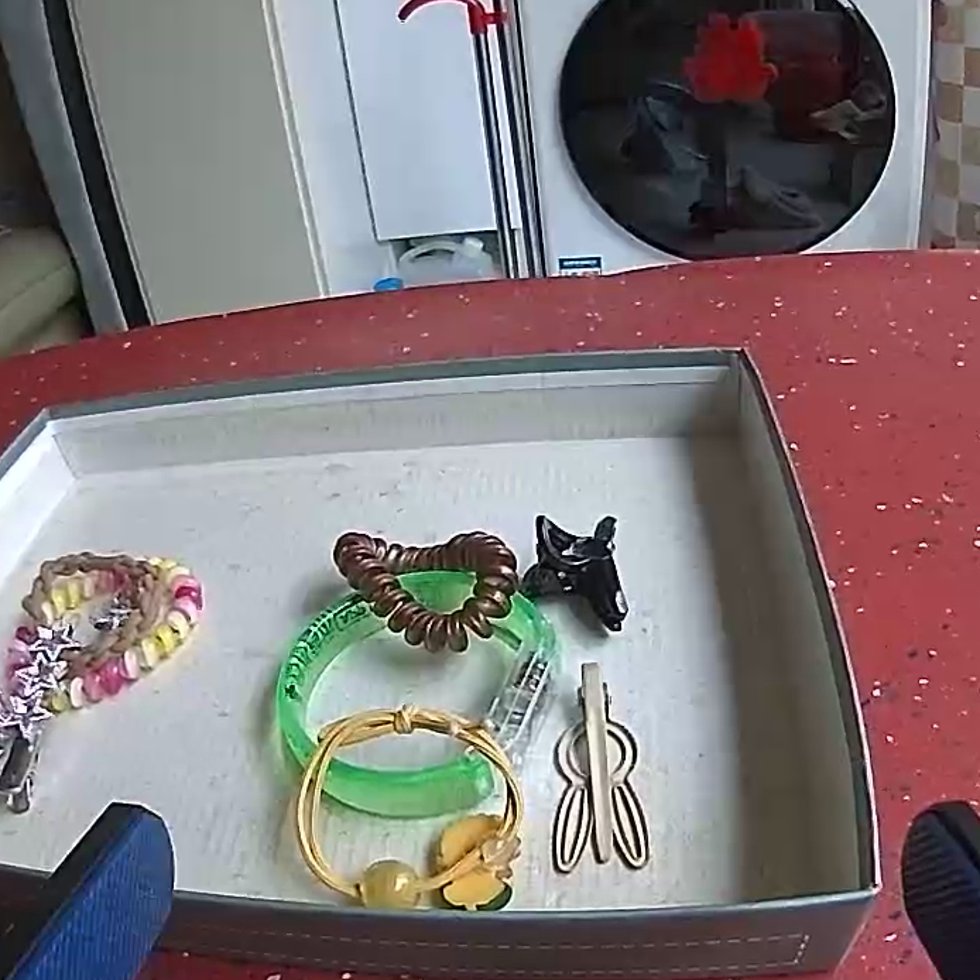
- Jaw opening for the brown spiral hair coil at (373, 565)?
- Roughly 44 millimeters
- what is distance between the brown spiral hair coil at (373, 565) and the shallow white tray at (726, 668)
- Roughly 100 millimeters
- Along the viewing direction, how far away is the shallow white tray at (726, 668)?
- Roughly 229 millimeters
